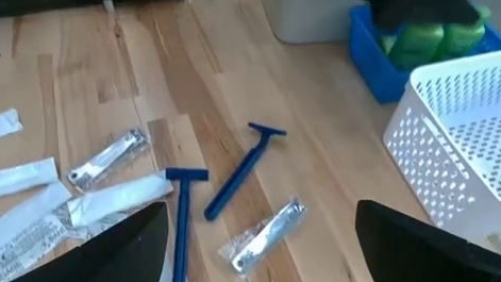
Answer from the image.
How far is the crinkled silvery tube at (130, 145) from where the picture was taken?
Maybe 338 mm.
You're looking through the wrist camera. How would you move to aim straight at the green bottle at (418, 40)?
170 mm right and 42 mm up, then it's aligned.
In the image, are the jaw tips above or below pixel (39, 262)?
In the image, the jaw tips are above pixel (39, 262).
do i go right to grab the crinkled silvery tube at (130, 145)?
No
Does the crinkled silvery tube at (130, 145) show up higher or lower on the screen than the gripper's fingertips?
The crinkled silvery tube at (130, 145) is higher in the camera image.
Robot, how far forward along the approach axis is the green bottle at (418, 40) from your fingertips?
That'd be 265 mm.
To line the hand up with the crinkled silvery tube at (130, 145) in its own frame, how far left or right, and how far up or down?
The alignment correction needed for the crinkled silvery tube at (130, 145) in the end effector's frame is 115 mm left and 54 mm down.
